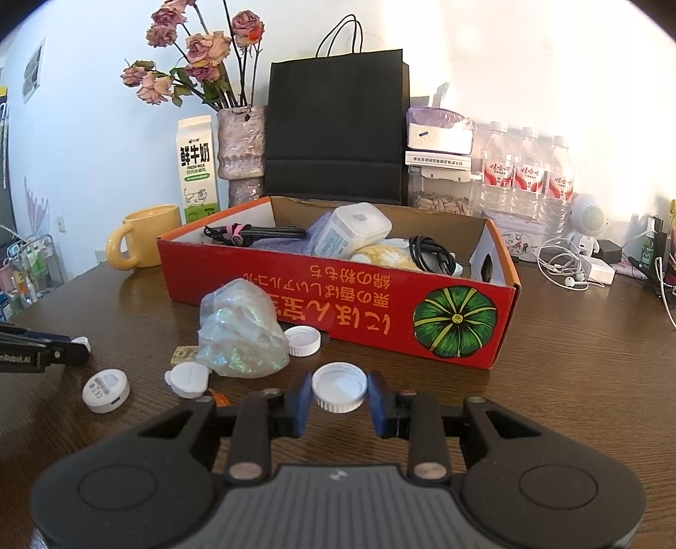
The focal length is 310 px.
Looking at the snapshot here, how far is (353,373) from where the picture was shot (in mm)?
147

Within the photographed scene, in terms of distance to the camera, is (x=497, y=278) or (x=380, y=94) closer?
(x=497, y=278)

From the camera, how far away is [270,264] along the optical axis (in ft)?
0.784

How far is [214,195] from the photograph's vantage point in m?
0.564

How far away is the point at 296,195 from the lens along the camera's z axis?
0.549 meters

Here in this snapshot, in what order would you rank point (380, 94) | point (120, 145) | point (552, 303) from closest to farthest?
point (552, 303)
point (380, 94)
point (120, 145)

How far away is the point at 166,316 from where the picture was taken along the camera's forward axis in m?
0.287

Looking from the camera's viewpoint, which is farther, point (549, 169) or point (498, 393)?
point (549, 169)

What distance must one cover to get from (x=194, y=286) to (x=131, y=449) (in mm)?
257

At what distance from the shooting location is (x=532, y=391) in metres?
0.196

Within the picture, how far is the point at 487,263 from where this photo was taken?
0.305 metres

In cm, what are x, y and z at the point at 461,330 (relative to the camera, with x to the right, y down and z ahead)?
(8.6, 1.8, 21.0)

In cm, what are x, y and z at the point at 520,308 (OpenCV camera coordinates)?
(20.1, 0.4, 30.7)

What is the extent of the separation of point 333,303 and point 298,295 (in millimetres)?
30

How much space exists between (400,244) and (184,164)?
0.464 meters

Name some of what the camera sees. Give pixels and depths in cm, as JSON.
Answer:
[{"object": "flip-top lid", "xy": [188, 380], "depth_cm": 18.9}, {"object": "round white disc", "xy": [106, 390], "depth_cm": 17.4}, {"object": "red cardboard box", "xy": [338, 296], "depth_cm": 23.2}, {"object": "crumpled plastic bag", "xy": [241, 334], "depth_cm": 18.4}]

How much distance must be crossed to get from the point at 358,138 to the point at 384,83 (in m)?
0.106

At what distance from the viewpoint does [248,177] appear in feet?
1.829
